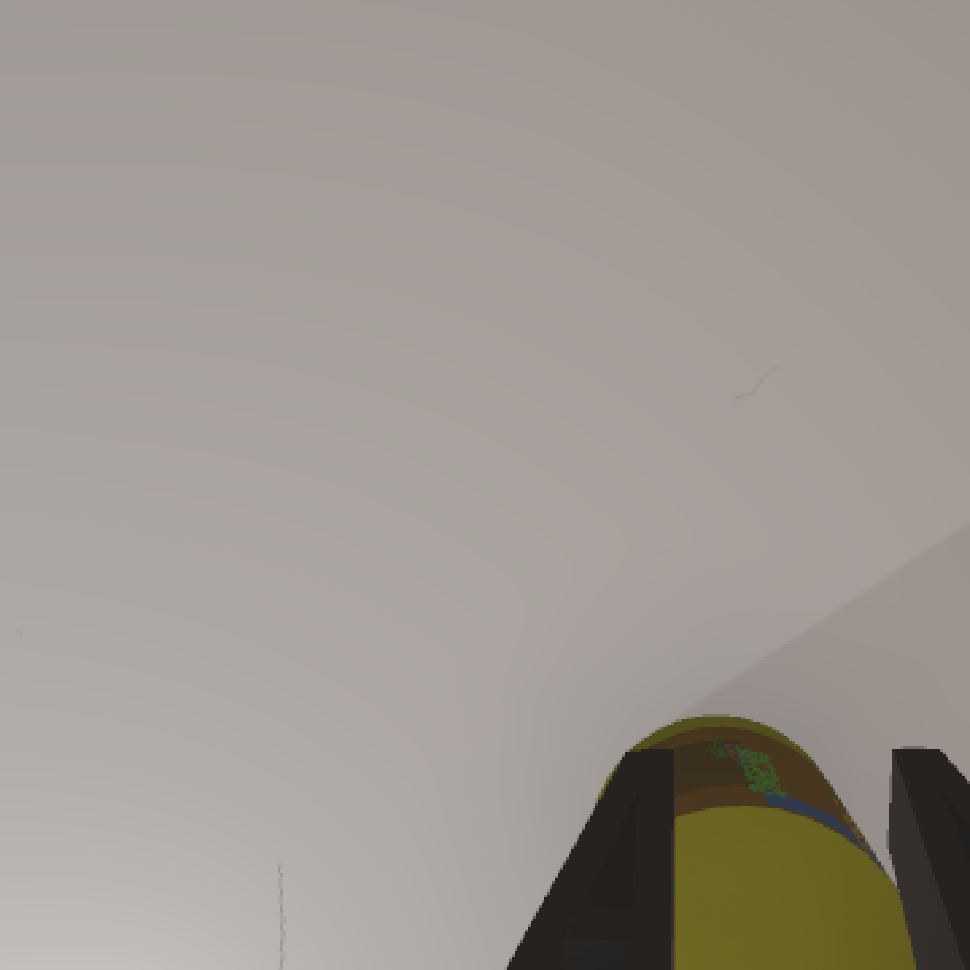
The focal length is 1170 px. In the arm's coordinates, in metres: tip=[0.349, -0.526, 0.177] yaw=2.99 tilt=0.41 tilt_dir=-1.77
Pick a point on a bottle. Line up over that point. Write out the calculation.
Bottle: at (777, 895)
Going straight down, the gripper lands at: (721, 657)
Gap right in the picture: about 0.002 m
Gap up in the picture: about -0.017 m
Picture right, in the arm's axes = (cos(yaw), sin(yaw)) = (cos(2.99), sin(2.99)) = (-0.989, 0.151)
Picture up, in the arm's axes = (-sin(yaw), cos(yaw)) = (-0.151, -0.989)
Move = gap right * picture right + gap up * picture up = 0.002 * (-0.989, 0.151) + (-0.017) * (-0.151, -0.989) = (0.001, 0.017) m
Target = tip + move = (0.349, -0.526) + (0.001, 0.017) = (0.350, -0.509) m
Length of the move = sqrt(0.001^2 + 0.017^2) = 0.017 m
Lined up before the move (within 0.02 m)? 0.017 < 0.02, so yes
